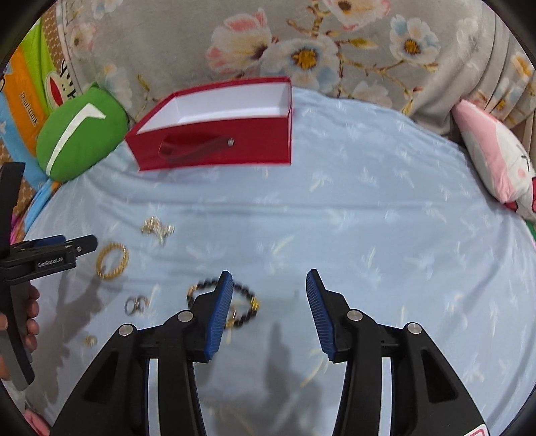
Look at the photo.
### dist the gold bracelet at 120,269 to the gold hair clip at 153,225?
roughly 3.1 inches

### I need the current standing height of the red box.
roughly 4.0 inches

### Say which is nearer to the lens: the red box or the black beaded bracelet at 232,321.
the black beaded bracelet

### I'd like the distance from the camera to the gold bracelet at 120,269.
roughly 8.5 inches

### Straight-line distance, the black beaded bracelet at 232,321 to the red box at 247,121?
roughly 10.7 inches

